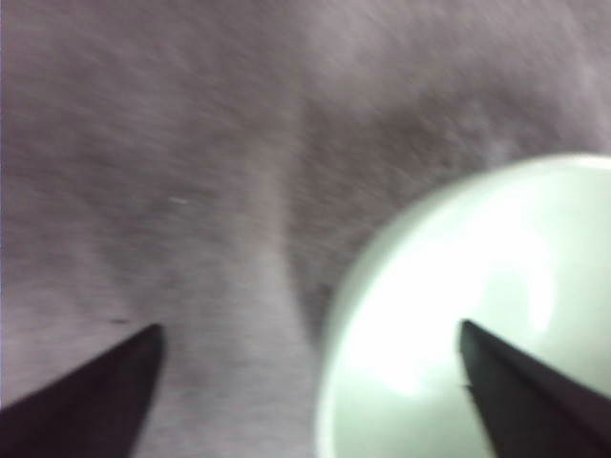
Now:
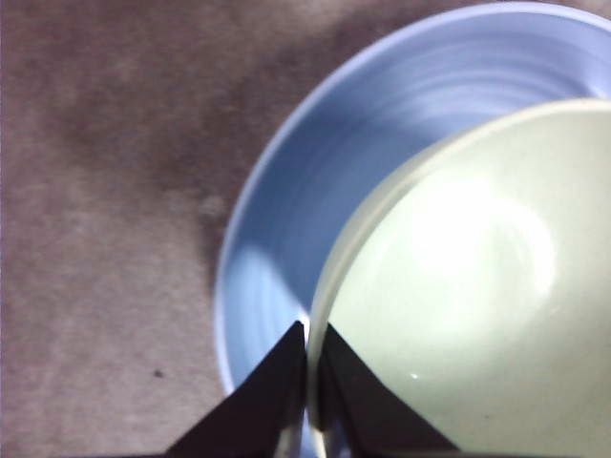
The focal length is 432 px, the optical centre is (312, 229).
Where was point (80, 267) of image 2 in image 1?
out of view
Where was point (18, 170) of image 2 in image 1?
out of view
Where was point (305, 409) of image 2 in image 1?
on the gripper
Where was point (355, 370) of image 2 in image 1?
on the gripper
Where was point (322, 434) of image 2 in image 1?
moved
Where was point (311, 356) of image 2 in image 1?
on the gripper
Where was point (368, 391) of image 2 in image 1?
on the gripper
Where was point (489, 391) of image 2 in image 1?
out of view
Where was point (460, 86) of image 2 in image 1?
out of view
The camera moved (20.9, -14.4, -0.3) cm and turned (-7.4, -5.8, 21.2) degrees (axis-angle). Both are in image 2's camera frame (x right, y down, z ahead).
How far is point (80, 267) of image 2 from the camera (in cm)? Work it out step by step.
In image 1: out of view, so can't triangulate
Depth: about 15.6 cm
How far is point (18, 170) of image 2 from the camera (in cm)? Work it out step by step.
In image 1: out of view, so can't triangulate
Depth: about 14.6 cm
